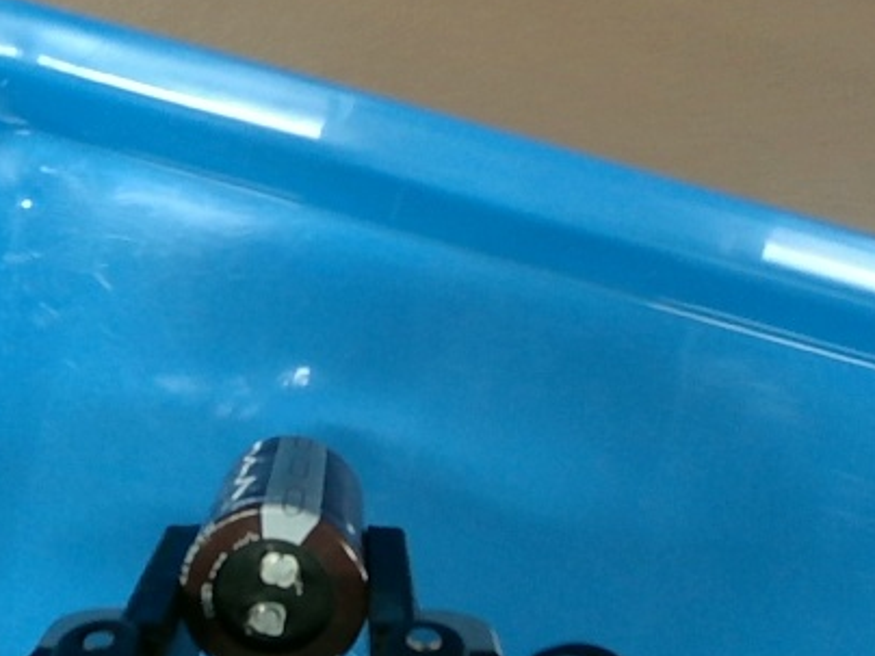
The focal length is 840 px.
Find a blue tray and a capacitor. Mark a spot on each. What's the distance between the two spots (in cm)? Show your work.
Blue tray: at (681, 427), depth ≈ 19.5 cm
Capacitor: at (276, 561), depth ≈ 13.4 cm
Difference across the image ≈ 9.1 cm
Depth difference = 19.5 - 13.4 = 6.1 cm
Distance = √(difference across the image² + depth difference²) = √(9.1² + 6.1²) = 11.0 cm
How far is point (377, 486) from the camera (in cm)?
19.7
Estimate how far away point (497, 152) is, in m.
0.157
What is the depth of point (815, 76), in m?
0.190
